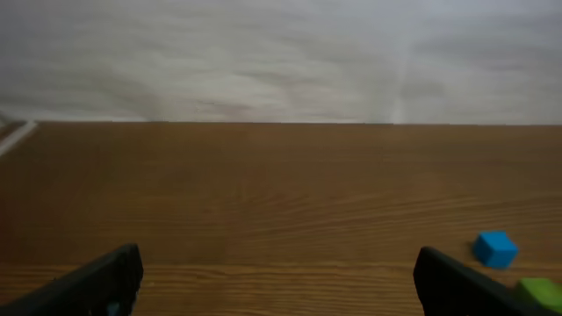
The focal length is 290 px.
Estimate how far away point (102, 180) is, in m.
0.439
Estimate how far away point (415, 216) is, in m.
0.371
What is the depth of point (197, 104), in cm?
61.7
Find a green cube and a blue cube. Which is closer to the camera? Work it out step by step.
Green cube: pixel (537, 290), depth ~ 25.1 cm
Blue cube: pixel (494, 249), depth ~ 29.4 cm
Compare the depths: 25.1 < 29.4
Closer to the camera: green cube
